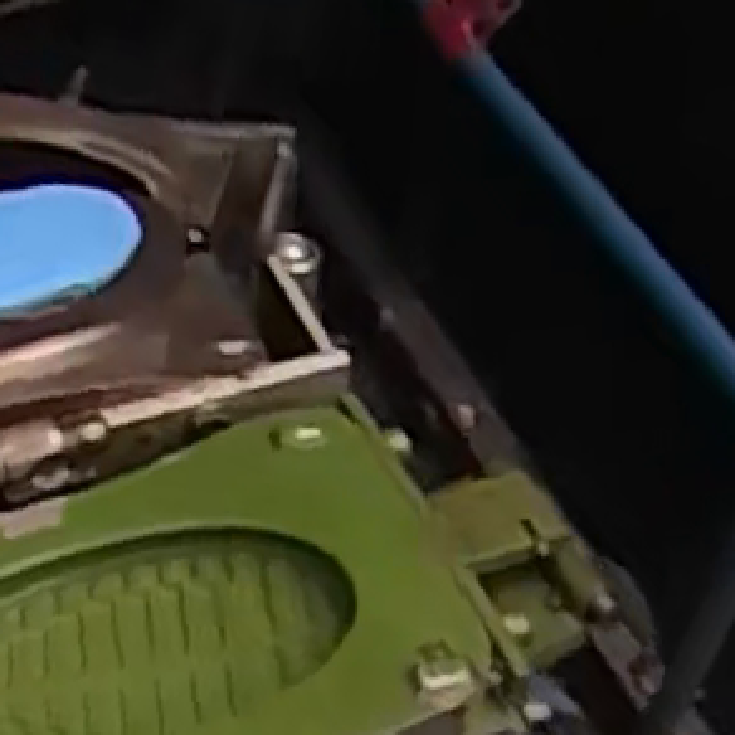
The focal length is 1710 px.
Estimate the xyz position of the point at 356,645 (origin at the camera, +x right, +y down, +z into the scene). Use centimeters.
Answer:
(-0.4, 9.6, 58.9)

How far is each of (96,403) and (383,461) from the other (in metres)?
0.121

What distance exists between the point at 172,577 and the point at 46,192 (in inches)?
8.30

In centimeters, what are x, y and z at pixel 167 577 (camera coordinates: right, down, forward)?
(-7.7, 8.1, 64.9)

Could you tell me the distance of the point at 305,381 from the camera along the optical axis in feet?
2.328

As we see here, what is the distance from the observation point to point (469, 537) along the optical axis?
63.6 centimetres

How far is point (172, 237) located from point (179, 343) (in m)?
0.069

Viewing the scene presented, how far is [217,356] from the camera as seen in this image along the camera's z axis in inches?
28.64

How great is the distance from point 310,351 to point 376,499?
0.332 feet

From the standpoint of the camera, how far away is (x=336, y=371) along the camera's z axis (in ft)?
2.331

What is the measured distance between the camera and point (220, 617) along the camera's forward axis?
63.4 cm

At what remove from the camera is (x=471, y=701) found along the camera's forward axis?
0.575m

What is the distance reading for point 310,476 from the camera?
2.155 ft

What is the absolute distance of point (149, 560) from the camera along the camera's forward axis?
65.2cm

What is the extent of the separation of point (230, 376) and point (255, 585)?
4.55 inches

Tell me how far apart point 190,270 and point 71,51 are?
0.969ft

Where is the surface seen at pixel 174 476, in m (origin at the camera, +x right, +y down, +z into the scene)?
(-0.076, 0.043, 0.667)

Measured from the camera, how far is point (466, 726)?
57.9cm
